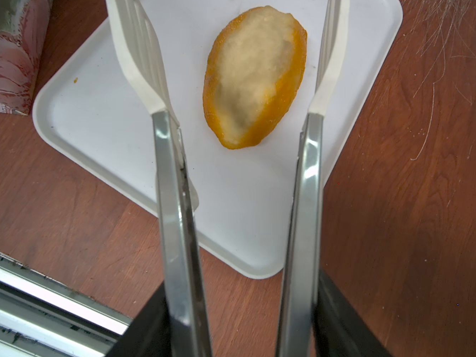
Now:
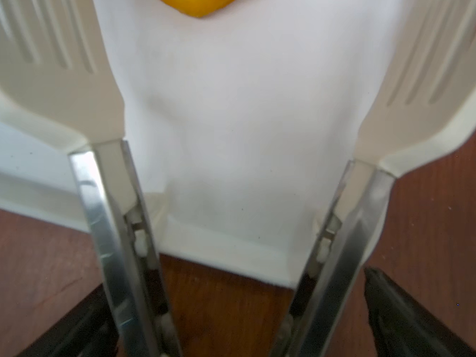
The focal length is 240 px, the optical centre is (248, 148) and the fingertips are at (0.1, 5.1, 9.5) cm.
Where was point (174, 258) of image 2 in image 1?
[202, 251]
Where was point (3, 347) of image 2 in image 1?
[119, 264]
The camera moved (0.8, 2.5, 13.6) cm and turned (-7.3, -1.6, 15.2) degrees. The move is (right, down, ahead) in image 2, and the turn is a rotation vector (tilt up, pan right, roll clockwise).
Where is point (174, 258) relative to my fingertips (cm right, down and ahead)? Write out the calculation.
In image 1: (202, 251)
Lens distortion: small, but non-square pixels can throw off triangulation
Depth ≈ 9.9 cm
Right of the camera ≈ -3.0 cm
Down from the camera ≈ 4.2 cm
Offset = (right, down, depth) - fingertips = (-3.0, 4.2, 9.9) - (0.1, 5.1, 9.5) = (-3.1, -0.9, 0.4) cm
Between the fingers? maybe
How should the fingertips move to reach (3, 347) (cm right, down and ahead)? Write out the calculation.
In image 1: (119, 264)
Lens distortion: small
Corrected for the turn = (119, 264) rotated by (7.3, 1.6, -15.2) degrees = (163, 254)
Disparity in x = 163 - 3 = 160 px
Pixels from centre = 163 - 248 = -85 px
Depth = (focal length · move right - pixels from centre · move ahead) / disparity = (240 · 0.8 - (-85) · 13.6) / 160 = (192 - (-1156)) / 160 = 1348 / 160 = 8.4 cm
Right of the camera ≈ -8.6 cm
Down from the camera ≈ 6.6 cm
Offset = (right, down, depth) - fingertips = (-8.6, 6.6, 8.4) - (0.1, 5.1, 9.5) = (-8.7, 1.5, -1.1) cm
Between the fingers? no
